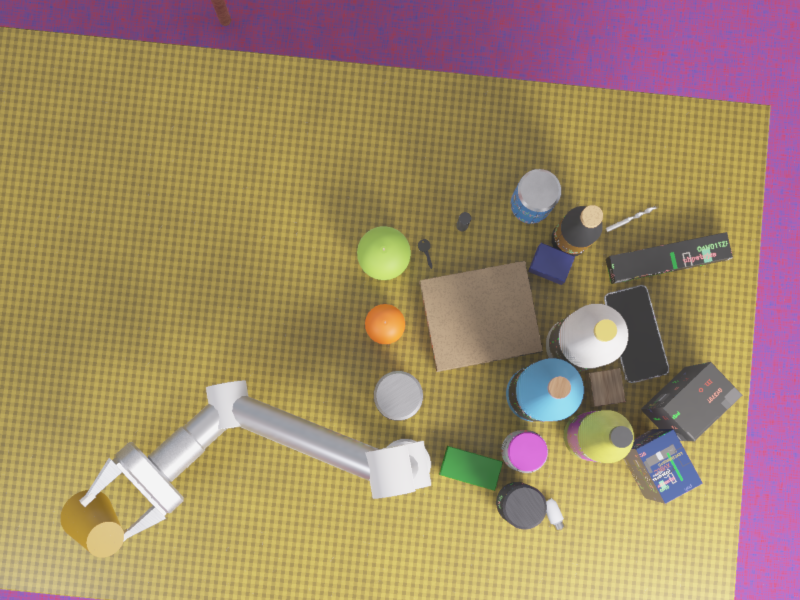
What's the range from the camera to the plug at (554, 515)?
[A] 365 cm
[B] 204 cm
B
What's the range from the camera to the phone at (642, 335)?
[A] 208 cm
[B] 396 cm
A
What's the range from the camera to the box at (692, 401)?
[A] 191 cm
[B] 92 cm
A
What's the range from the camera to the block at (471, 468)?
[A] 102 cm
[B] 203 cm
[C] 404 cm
B
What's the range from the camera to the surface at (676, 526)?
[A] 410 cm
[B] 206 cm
B
